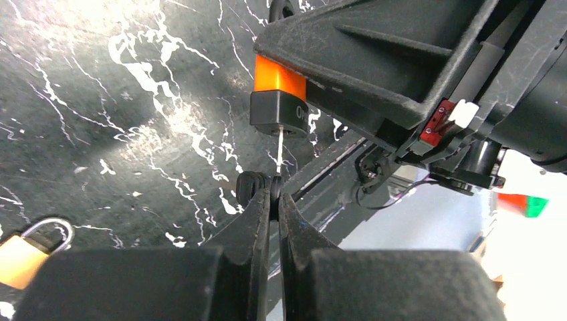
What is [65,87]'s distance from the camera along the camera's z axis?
21.5 cm

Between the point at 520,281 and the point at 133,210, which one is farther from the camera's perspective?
the point at 520,281

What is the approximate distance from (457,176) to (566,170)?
25.9 centimetres

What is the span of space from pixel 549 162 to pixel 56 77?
30.0cm

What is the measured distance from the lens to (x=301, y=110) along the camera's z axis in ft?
0.477

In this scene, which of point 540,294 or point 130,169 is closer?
point 130,169

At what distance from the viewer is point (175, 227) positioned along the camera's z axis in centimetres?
29.3

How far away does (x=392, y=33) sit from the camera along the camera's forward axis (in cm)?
11.6

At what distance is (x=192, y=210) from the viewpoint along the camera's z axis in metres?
0.299

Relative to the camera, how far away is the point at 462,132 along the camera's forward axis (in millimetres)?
104

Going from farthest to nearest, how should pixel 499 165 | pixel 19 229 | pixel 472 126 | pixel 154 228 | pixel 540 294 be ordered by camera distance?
pixel 540 294
pixel 499 165
pixel 154 228
pixel 19 229
pixel 472 126

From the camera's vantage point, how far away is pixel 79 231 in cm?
24.5

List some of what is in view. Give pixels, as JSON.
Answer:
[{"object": "small black-headed key", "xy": [252, 187]}]

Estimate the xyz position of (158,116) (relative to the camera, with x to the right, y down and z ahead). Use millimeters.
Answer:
(-107, -42, 257)

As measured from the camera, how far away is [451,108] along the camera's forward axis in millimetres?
108

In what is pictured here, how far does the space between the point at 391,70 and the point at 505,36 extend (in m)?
0.042

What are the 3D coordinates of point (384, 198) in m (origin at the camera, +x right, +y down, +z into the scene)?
(0.179, 0.059, 0.485)

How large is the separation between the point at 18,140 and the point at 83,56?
7.7cm
